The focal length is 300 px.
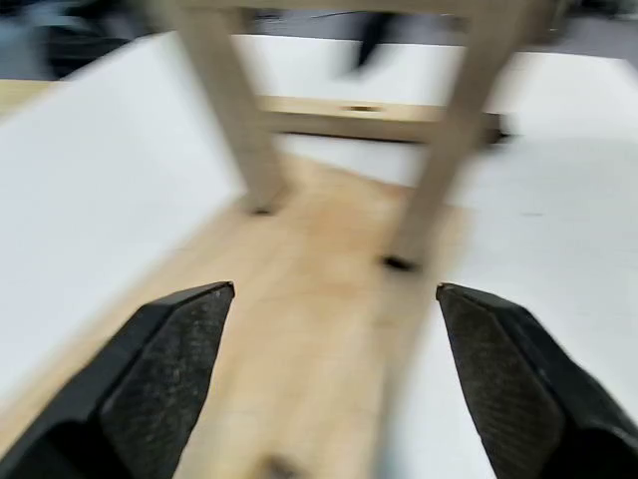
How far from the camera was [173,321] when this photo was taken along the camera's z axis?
67mm

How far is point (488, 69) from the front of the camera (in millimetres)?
102

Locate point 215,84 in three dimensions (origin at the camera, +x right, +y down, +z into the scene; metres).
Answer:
(-0.056, -0.089, 0.153)

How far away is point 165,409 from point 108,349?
0.017 m

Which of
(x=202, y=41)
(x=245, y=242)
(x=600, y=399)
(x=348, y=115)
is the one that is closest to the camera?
(x=600, y=399)

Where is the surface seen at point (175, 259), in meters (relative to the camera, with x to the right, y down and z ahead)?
(-0.089, -0.001, 0.178)

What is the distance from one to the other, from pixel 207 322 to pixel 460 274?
154 mm

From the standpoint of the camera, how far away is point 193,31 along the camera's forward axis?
0.134 meters

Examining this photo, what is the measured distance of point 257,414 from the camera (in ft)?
0.374

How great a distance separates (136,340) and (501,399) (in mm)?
76

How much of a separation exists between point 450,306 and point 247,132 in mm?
145

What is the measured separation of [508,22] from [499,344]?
0.096 meters

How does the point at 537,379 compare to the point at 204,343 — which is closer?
the point at 537,379

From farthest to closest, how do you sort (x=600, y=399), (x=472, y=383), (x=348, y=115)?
1. (x=348, y=115)
2. (x=472, y=383)
3. (x=600, y=399)

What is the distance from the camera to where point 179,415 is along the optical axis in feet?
0.223

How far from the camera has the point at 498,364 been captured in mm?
66

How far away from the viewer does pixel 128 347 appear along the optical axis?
5.8 centimetres

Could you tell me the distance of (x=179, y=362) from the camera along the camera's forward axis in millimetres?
69

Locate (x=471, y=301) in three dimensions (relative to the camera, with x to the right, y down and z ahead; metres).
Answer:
(0.037, 0.011, 0.078)

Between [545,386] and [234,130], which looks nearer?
[545,386]

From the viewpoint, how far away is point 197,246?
18.8cm

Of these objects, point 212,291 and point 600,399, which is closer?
point 600,399

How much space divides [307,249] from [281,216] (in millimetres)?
37
